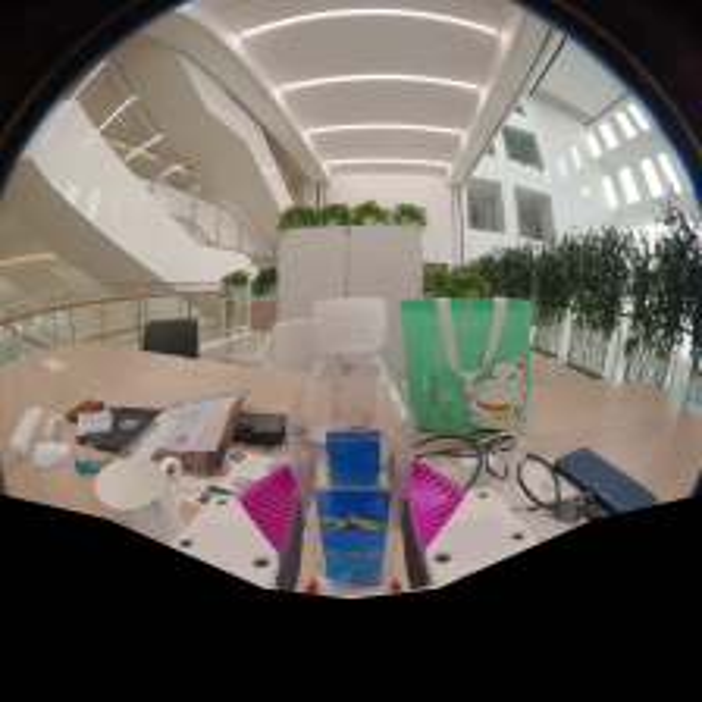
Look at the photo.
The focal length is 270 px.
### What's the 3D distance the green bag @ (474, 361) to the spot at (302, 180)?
Roughly 29.4 ft in a straight line.

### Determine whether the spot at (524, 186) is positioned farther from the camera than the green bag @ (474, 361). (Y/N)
Y.

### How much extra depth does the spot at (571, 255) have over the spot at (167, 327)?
2.4 ft.

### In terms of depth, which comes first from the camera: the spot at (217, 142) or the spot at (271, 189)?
Going with the spot at (217, 142).

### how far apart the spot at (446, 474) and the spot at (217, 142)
That's roughly 19.4 ft.

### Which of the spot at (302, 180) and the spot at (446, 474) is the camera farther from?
I think the spot at (302, 180).

